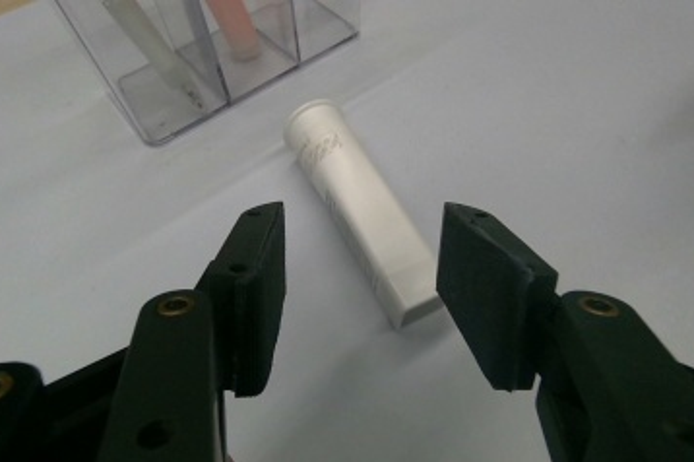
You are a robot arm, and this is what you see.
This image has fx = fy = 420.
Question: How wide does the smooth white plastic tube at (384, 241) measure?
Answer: 2.4 centimeters

